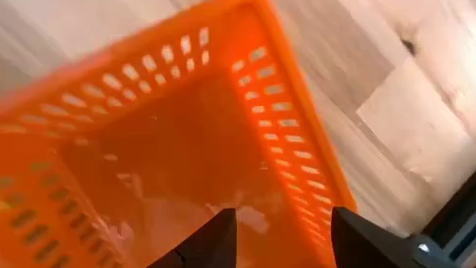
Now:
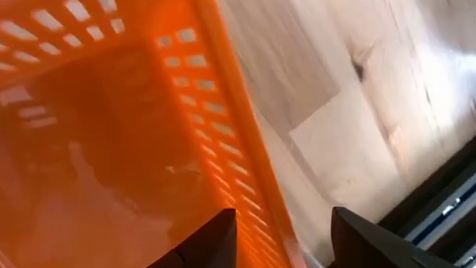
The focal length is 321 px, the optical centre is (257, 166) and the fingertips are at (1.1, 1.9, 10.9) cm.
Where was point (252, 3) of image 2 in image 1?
[306, 7]
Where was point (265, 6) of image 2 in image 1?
[317, 8]
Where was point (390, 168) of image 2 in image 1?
[460, 132]
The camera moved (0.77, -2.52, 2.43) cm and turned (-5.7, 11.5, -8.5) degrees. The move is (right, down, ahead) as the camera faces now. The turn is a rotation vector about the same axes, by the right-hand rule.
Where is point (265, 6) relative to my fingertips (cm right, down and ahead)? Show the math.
Same point in image 1: (317, 8)
Lens distortion: small
Corrected for the turn = (317, 8) rotated by (5.7, -11.5, 8.5) degrees = (279, -23)
Parallax in y = -23 − 6 = -29 px
Pixels from centre = -23 − 166 = -189 px
Depth = (focal length × move down − pixels from centre × move ahead) / parallax = (321 × (-2.52) − (-189) × 2.43) / (-29) = (-808.92 − (-459.27)) / (-29) = -349.65 / (-29) = 12.1 cm
Right of the camera = (x − centre x) × depth / focal length = (265 − 257) × 12.1 / 321 = 0.3 cm
Down from the camera = (y − centre y) × depth / focal length = (6 − 166) × 12.1 / 321 = -6.0 cm
From the fingertips = (right, down, depth) − fingertips = (0.3, -6.0, 12.1) − (1.1, 1.9, 10.9) = (-0.8, -7.9, 1.2) cm
Between the fingers? no
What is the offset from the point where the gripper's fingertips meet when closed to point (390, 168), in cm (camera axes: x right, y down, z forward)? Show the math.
Same point in image 1: (460, 132)
Lens distortion: small
Corrected for the turn = (460, 132) rotated by (5.7, -11.5, 8.5) degrees = (385, 128)
Parallax in y = 128 − 168 = -40 px
Pixels from centre = 128 − 166 = -38 px
Depth = (focal length × move down − pixels from centre × move ahead) / parallax = (321 × (-2.52) − (-38) × 2.43) / (-40) = (-808.92 − (-92.34)) / (-40) = -716.58 / (-40) = 17.9 cm
Right of the camera = (x − centre x) × depth / focal length = (390 − 257) × 17.9 / 321 = 7.4 cm
Down from the camera = (y − centre y) × depth / focal length = (168 − 166) × 17.9 / 321 = 0.1 cm
From the fingertips = (right, down, depth) − fingertips = (7.4, 0.1, 17.9) − (1.1, 1.9, 10.9) = (6.3, -1.8, 7.0) cm
Between the fingers? no
